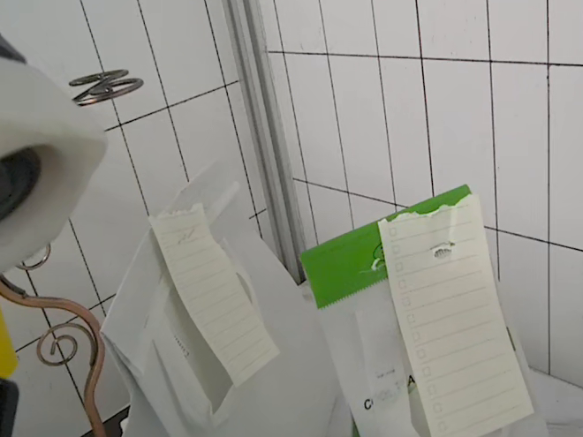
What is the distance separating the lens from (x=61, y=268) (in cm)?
67.9

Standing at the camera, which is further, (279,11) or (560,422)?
(279,11)

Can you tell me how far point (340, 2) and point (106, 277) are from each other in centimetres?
38.6

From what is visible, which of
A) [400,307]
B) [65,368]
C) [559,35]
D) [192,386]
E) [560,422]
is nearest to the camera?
[400,307]

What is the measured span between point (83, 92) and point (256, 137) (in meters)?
0.222

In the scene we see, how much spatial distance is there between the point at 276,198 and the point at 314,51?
213 millimetres

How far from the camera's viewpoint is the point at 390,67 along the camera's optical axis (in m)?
0.606

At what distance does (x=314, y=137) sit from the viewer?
2.444ft

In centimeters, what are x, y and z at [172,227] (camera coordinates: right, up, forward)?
(-8.4, -0.6, 46.4)

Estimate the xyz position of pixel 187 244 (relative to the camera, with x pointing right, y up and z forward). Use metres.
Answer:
(-0.074, -0.018, 0.471)

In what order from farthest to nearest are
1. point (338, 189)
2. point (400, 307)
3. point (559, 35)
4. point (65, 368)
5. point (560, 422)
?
point (338, 189) → point (65, 368) → point (560, 422) → point (559, 35) → point (400, 307)

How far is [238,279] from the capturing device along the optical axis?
19.73 inches

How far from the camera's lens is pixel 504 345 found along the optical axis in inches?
13.85

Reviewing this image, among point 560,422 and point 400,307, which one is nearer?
point 400,307

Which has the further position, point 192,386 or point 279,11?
point 279,11

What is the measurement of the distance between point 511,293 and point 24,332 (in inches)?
19.28

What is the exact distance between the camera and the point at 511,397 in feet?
1.125

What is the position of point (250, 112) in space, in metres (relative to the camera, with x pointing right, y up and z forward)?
(-0.047, 0.129, 0.790)

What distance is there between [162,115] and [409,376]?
0.476m

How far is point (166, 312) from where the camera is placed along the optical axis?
0.418 meters

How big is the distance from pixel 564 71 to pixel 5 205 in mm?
457

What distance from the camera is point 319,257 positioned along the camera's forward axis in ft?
1.104

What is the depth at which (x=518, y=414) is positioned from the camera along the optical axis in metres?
0.341
